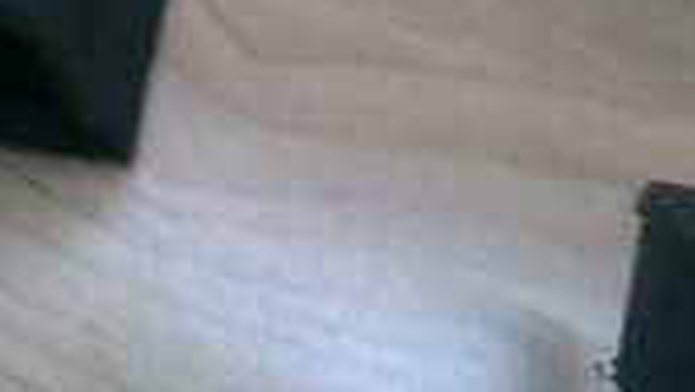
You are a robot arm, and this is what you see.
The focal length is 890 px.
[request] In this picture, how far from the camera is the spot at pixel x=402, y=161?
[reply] 134mm
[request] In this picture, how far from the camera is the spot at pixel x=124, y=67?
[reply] 136mm
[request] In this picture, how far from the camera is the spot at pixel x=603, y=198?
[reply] 134mm
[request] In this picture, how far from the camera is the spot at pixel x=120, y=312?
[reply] 122mm
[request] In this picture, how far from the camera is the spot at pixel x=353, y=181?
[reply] 133mm
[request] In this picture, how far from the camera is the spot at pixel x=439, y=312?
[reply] 125mm
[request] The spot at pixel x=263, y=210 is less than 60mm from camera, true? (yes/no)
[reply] no
